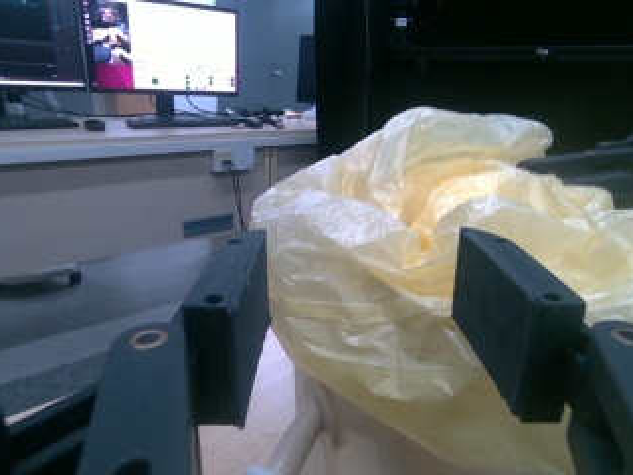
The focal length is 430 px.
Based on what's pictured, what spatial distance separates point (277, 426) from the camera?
1.520ft

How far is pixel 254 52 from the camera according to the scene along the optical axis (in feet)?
14.67

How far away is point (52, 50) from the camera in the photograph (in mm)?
1499

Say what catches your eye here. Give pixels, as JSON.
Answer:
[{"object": "bag", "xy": [452, 268]}]

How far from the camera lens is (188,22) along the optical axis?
1.70 metres

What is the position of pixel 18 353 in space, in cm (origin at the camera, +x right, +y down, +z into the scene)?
(-101.8, 39.6, 146.4)

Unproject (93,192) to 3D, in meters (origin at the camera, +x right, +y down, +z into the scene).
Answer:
(-0.715, -0.143, 1.379)

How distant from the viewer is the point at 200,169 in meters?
1.57

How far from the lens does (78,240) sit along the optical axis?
1.40 m

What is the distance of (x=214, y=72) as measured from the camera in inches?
71.76

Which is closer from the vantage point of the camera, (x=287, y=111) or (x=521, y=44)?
(x=521, y=44)

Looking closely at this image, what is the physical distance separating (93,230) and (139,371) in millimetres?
1534

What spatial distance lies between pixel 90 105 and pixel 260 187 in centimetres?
86.0

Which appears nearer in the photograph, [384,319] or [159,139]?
[384,319]

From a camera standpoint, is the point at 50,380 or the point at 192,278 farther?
the point at 192,278

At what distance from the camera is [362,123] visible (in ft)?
5.08

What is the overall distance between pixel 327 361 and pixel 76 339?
1.70m

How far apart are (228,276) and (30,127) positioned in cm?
167.3
